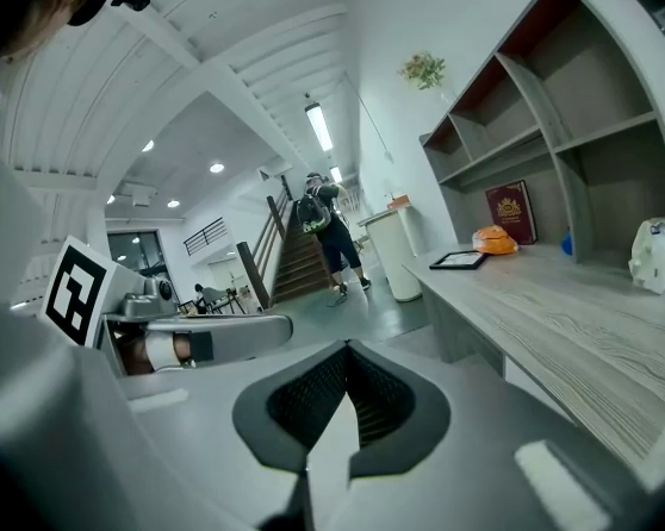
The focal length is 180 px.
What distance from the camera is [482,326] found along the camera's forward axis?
0.262 meters

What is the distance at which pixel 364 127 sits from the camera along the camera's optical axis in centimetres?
202.5

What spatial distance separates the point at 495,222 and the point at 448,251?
0.862ft

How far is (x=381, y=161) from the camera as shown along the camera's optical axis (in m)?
1.971

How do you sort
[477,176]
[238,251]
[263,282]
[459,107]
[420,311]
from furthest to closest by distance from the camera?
[263,282] → [238,251] → [420,311] → [477,176] → [459,107]

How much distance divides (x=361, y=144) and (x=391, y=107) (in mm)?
1744

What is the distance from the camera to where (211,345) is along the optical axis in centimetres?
10.8

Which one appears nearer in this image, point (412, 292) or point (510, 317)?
point (510, 317)

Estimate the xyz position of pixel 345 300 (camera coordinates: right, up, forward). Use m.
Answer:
(0.144, -0.414, 2.093)

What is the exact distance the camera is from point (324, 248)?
225.9cm

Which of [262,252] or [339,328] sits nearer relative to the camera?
[339,328]

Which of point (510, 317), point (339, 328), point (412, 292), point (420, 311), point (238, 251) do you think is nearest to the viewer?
point (510, 317)

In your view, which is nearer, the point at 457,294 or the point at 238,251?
the point at 457,294

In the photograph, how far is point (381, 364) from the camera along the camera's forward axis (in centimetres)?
7.6

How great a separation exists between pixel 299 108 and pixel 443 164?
2.235 m

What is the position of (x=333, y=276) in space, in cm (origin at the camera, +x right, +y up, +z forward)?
(0.6, -14.6, 231.4)

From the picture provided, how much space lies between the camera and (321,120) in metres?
1.898

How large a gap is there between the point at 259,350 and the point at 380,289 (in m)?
1.889

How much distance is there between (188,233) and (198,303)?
1.893 meters

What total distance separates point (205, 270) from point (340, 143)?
4666 millimetres

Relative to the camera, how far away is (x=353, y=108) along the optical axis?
6.625 ft

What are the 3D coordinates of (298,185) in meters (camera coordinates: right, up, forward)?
(-0.893, 2.046, 4.344)

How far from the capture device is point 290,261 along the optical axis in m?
3.735
